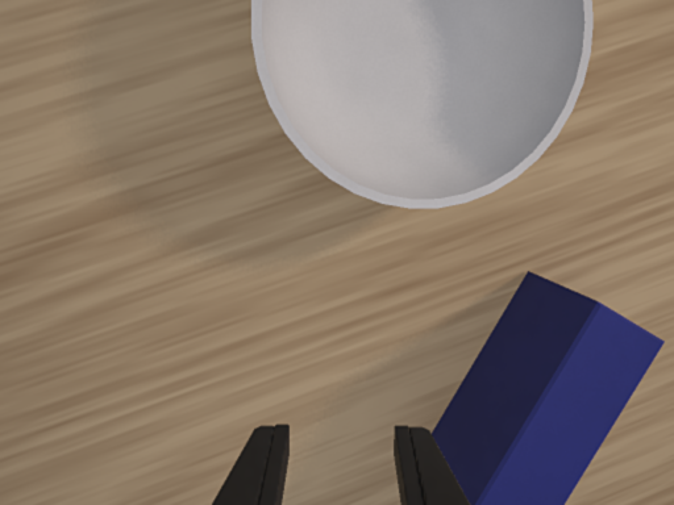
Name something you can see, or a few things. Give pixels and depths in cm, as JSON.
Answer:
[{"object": "block", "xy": [541, 396], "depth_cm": 20.5}, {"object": "bowl", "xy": [421, 88], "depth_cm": 22.0}]

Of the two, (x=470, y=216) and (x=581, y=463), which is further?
(x=470, y=216)

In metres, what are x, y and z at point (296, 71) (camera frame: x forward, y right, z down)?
(0.204, -0.013, -0.058)

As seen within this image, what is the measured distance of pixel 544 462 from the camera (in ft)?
0.686

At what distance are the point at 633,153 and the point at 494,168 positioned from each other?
0.074 meters

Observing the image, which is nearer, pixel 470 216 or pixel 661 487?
pixel 470 216

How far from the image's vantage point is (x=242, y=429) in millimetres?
235

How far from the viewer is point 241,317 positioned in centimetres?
22.7

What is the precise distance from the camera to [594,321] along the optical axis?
203 millimetres

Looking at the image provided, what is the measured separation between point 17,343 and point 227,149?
9.6 centimetres

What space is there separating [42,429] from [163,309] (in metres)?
0.059

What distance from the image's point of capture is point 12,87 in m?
0.197

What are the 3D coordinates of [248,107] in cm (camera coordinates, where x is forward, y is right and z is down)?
(21.3, -3.0, -4.9)

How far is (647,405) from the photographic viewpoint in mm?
272

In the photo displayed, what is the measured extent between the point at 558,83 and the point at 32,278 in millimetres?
186

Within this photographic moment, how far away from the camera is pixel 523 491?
210 millimetres

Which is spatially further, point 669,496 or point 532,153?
point 669,496

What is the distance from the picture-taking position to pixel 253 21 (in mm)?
181
